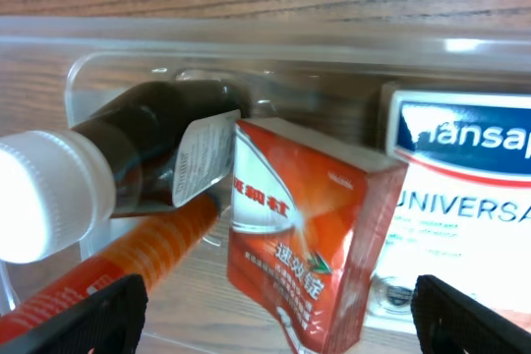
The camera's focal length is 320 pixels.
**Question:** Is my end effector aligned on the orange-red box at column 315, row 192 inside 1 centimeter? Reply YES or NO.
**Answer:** NO

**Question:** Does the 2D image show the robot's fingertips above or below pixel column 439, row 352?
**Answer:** above

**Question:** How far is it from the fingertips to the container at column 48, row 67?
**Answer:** 19.5 centimeters

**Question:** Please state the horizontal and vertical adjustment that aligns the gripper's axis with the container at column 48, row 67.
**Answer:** 13.7 centimeters left, then 5.1 centimeters up

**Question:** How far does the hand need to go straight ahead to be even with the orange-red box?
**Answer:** 3.2 centimeters

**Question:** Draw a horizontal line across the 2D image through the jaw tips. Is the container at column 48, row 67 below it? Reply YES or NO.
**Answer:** NO

